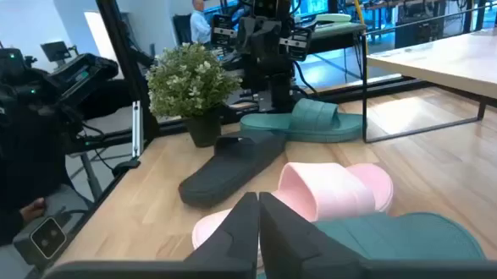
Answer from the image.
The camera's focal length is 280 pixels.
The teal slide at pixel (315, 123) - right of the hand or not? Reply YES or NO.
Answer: YES
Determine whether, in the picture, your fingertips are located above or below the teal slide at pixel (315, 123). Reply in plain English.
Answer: The fingertips appear below the teal slide at pixel (315, 123) in the picture.
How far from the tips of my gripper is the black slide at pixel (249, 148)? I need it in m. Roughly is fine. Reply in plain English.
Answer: The straight-line distance between the gripper tips and the black slide at pixel (249, 148) is 0.34 meters.
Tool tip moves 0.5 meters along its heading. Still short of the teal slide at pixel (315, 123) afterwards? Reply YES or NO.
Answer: NO
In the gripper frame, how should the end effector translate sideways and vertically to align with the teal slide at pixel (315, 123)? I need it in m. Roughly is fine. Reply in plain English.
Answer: The alignment correction needed for the teal slide at pixel (315, 123) in gripper coordinates is 0.14 meters right and 0.07 meters down.
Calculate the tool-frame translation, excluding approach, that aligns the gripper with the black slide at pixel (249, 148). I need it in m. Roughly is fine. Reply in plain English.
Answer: The sideways and vertical offset from the gripper's axis to the black slide at pixel (249, 148) is 0.01 meters right and 0.09 meters down.
